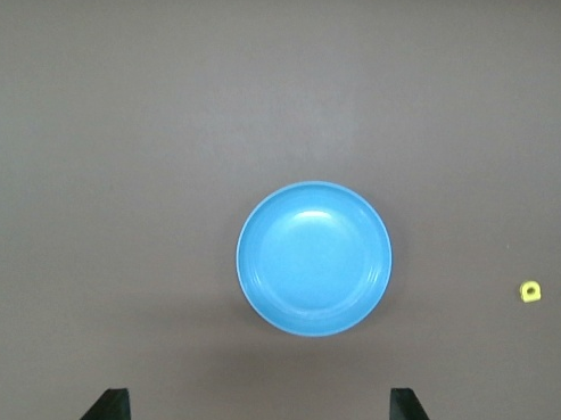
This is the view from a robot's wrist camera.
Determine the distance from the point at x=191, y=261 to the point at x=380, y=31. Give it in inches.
About 15.2 inches, straight-line.
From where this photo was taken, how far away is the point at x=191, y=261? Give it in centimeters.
It's about 58.3 centimeters away.
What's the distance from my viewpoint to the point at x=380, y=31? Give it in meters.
I'd estimate 0.575 meters.
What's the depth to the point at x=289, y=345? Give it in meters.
Approximately 0.583 meters.
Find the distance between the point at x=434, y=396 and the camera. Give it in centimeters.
Roughly 58.1 centimeters from the viewpoint.
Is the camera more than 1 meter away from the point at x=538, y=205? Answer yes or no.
no
